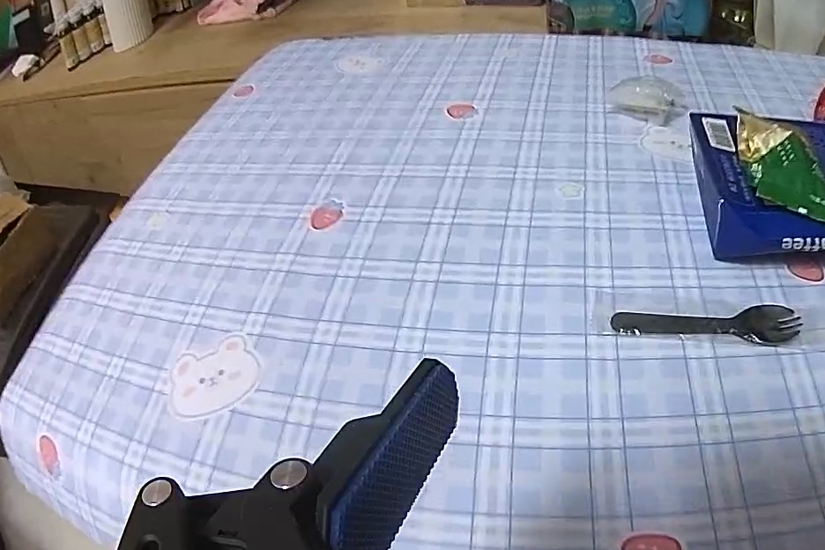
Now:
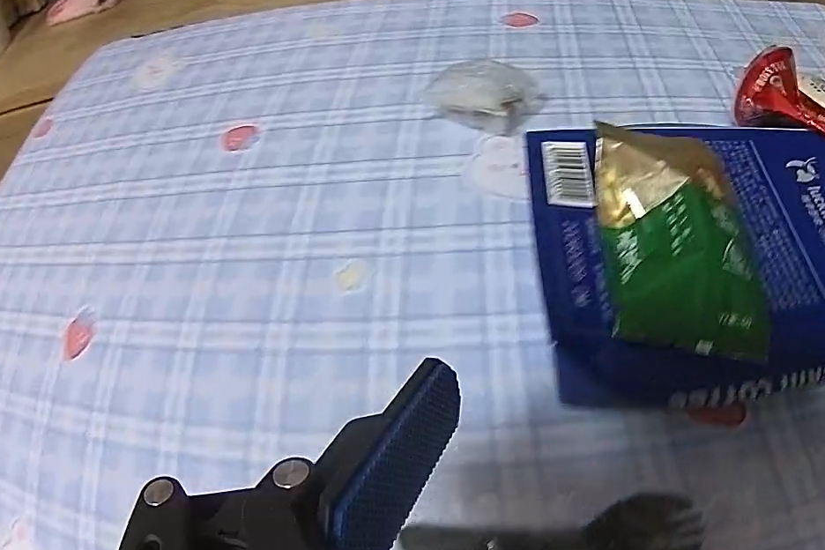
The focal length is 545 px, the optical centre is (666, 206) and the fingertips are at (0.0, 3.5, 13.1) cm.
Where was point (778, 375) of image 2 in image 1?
out of view
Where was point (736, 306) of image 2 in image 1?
[819, 193]
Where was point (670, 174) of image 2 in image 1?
[781, 131]
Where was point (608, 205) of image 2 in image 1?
[744, 151]
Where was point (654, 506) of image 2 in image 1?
[771, 312]
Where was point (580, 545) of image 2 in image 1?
[726, 329]
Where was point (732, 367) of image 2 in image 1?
[817, 225]
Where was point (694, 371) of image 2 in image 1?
[796, 226]
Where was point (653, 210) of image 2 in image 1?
[771, 149]
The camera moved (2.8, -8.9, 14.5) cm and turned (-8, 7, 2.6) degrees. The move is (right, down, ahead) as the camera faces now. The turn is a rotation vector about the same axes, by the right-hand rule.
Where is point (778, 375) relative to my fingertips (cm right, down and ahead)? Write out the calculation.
In image 1: out of view, so can't triangulate
Depth by eye ≈ 18.0 cm
Right of the camera ≈ 3.9 cm
Down from the camera ≈ 5.9 cm
Offset = (right, down, depth) − fingertips = (3.9, 5.9, 18.0) − (0.0, 3.5, 13.1) = (3.9, 2.4, 4.9) cm
Between the fingers? no
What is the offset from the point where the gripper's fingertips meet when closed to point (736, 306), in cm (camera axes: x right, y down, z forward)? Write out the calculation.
In image 1: (819, 193)
Lens distortion: small
With the camera's turn undone = (819, 193) rotated by (8, -7, -2.6) degrees = (748, 112)
Parallax in y = 112 − 306 = -194 px
Pixels from centre = 112 − 206 = -94 px
Depth = (focal length × move down − pixels from centre × move ahead) ÷ parallax = (545 × (-8.9) − (-94) × 14.5) ÷ (-194) = (-4850.5 − (-1363)) ÷ (-194) = -3487.5 ÷ (-194) = 18.0 cm
Right of the camera = (x − centre x) × depth ÷ focal length = (736 − 666) × 18.0 ÷ 545 = 2.3 cm
Down from the camera = (y − centre y) × depth ÷ focal length = (306 − 206) × 18.0 ÷ 545 = 3.3 cm
Offset = (right, down, depth) − fingertips = (2.3, 3.3, 18.0) − (0.0, 3.5, 13.1) = (2.3, -0.2, 4.9) cm
Between the fingers? no
